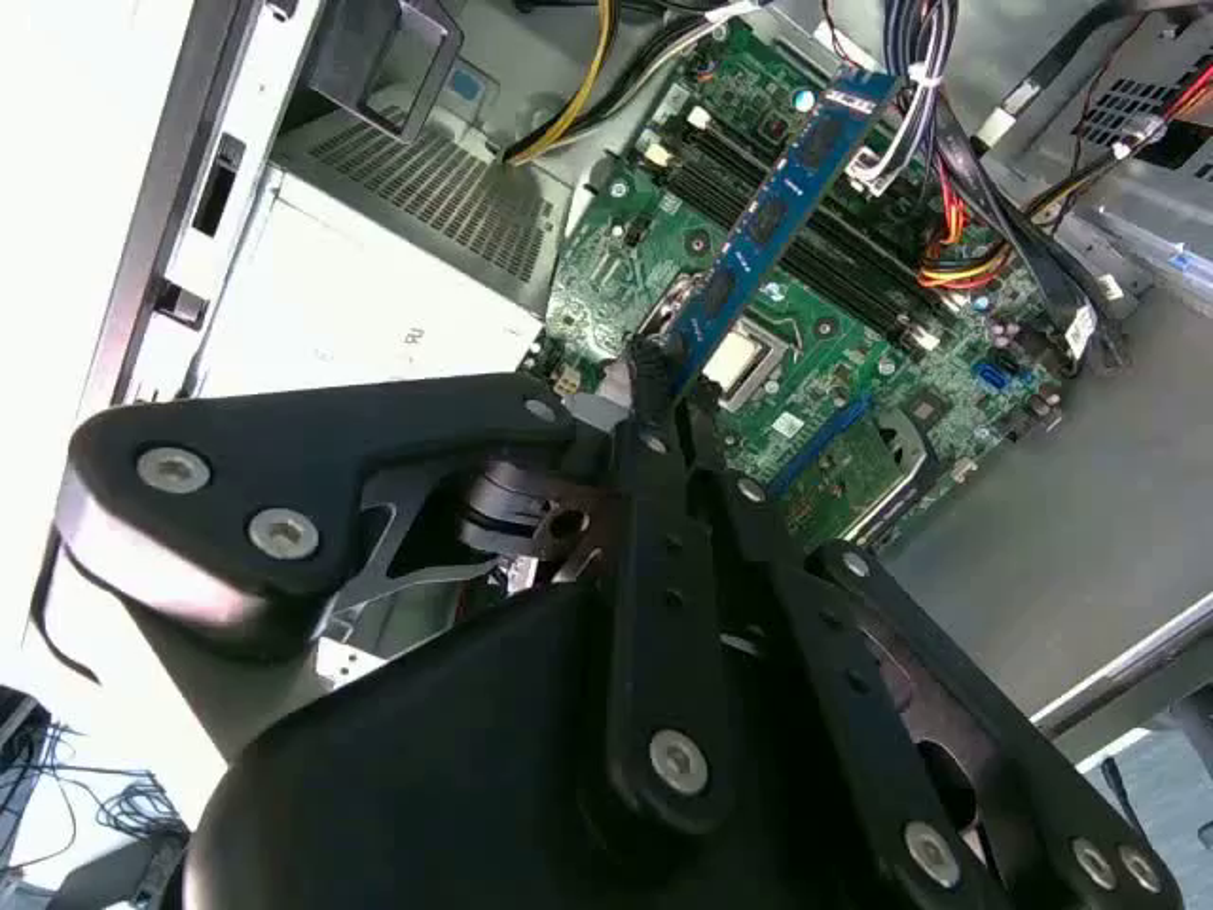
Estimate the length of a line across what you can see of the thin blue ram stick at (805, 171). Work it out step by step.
Physical size ≈ 6.5 cm
Endpoints: (681, 353), (874, 72)
Apparent size = √((874 − 681)² + (353 − 72)²) = 341 px
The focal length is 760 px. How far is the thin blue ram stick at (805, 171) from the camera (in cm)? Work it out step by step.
Distance = focal length × physical size ÷ apparent size = 760 × 6.5 ÷ 341 = 14.5 cm
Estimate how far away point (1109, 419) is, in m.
0.341
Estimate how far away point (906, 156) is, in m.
0.269
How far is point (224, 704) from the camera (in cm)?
6.6
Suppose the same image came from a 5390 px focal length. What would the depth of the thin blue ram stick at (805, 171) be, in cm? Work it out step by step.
Distance = focal length × physical size ÷ apparent size = 5390 × 6.5 ÷ 341 = 102.7 cm
